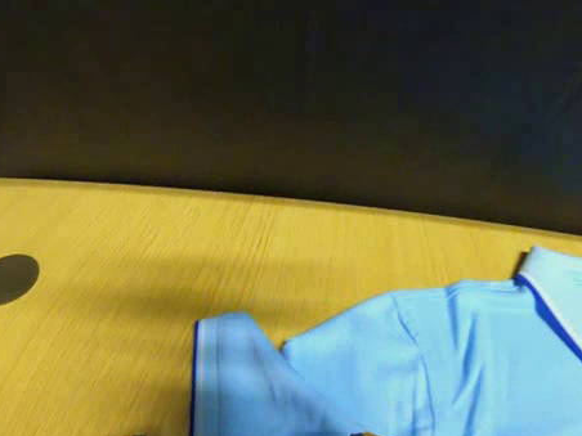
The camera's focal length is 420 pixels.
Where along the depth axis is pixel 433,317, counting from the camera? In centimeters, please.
24.1 cm.
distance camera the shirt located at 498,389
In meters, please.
0.201 m.
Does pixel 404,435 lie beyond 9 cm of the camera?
Yes.
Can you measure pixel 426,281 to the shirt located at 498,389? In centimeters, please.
9.6 cm.
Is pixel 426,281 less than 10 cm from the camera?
No.
